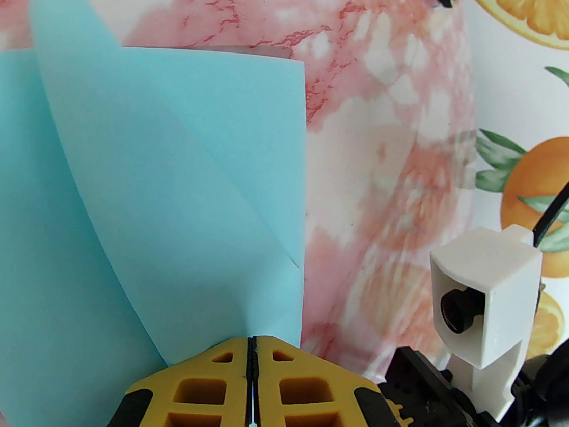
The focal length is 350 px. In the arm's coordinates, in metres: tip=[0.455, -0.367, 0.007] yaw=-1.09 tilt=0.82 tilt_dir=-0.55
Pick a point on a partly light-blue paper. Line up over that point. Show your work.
Partly light-blue paper: pixel (119, 194)
Spot straight below the gripper: (229, 337)
Error right in the image ≈ -0.031 m
Error up in the image ≈ 0.044 m
Image right, in the arm's axes = (cos(yaw), sin(yaw)) = (cos(-1.09), sin(-1.09)) = (0.462, -0.887)
Image up, in the arm's axes = (-sin(yaw), cos(yaw)) = (0.887, 0.462)
Move = error right × image right + error up × image up = -0.031 × (0.462, -0.887) + 0.044 × (0.887, 0.462) = (0.025, 0.048) m
Target = tip + move = (0.455, -0.367) + (0.025, 0.048) = (0.480, -0.319) m
Distance to move = √(0.025² + 0.048²) = 0.054 m
Lined up already (within 0.02 m)? 0.054 ≥ 0.02, so no
